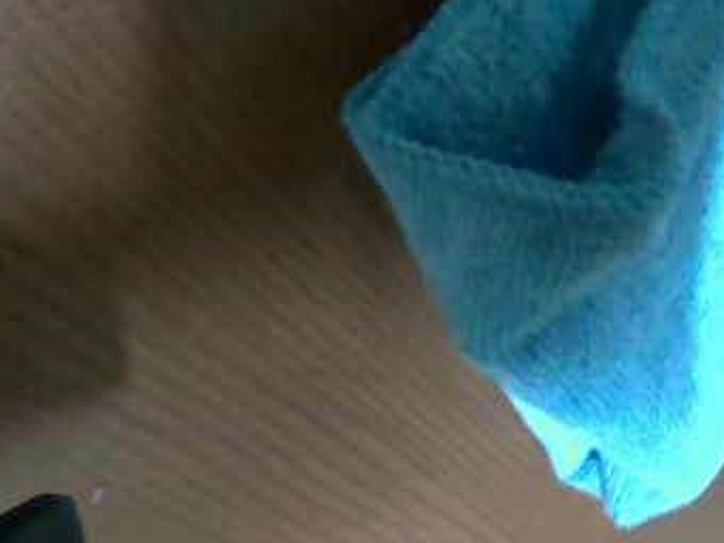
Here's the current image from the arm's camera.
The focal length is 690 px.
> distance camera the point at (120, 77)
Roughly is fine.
4 in.
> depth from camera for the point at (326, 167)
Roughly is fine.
5 in.
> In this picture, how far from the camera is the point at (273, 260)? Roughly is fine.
5 in.
